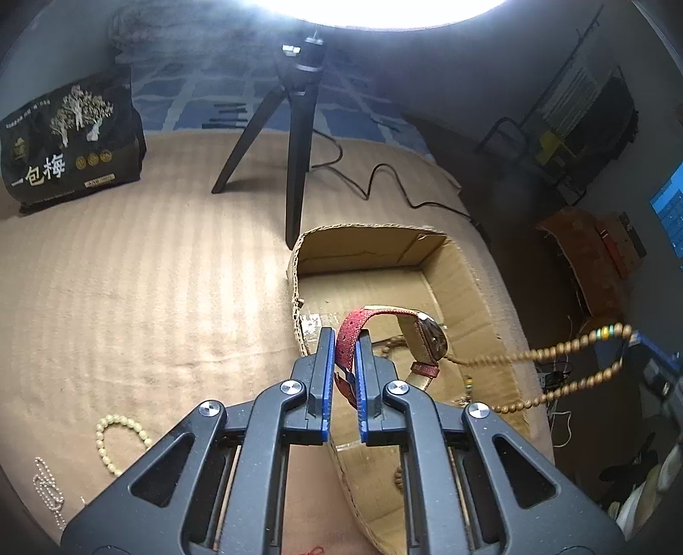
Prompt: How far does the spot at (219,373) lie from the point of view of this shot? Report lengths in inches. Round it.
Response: about 7 in

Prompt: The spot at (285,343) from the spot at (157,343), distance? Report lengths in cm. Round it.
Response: about 11 cm

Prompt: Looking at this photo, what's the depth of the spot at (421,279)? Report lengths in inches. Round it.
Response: about 12 in

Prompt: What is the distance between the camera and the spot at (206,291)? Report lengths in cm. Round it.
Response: about 22 cm

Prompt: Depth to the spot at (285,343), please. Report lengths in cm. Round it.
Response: about 22 cm

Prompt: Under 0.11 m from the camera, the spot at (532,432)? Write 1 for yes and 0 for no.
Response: 0

